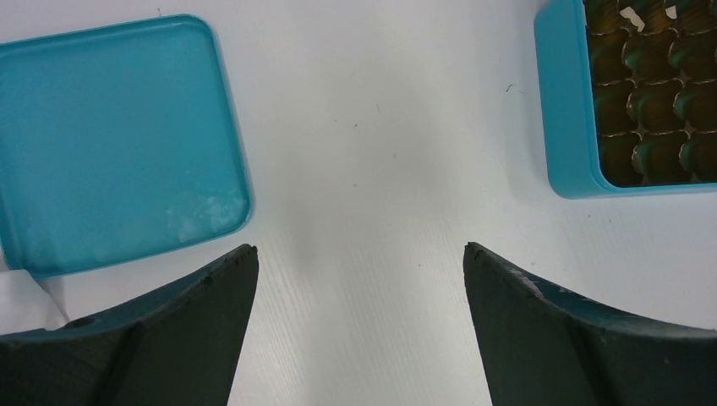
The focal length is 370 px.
To hold on to the teal lid with a single half-width crop, which side should I cut away, right or left?
a) right b) left
a)
Which of the gripper's sides, right or left, faces away from the teal lid from the wrist camera's view?
a) left b) right
b)
